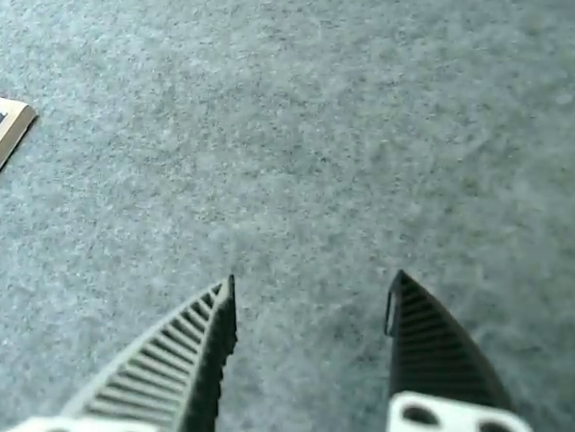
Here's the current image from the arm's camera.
### Point (x=387, y=234) further away than point (x=388, y=67)? True or false?
False.

### Is the camera closer to point (x=569, y=355) than to point (x=178, y=89)? True or false?
True.

### I'd like the distance from the camera to point (x=469, y=387). [cm]
About 8.1 cm.

### I'm checking: point (x=164, y=392) further than 20 cm from the camera? True or false?
False.

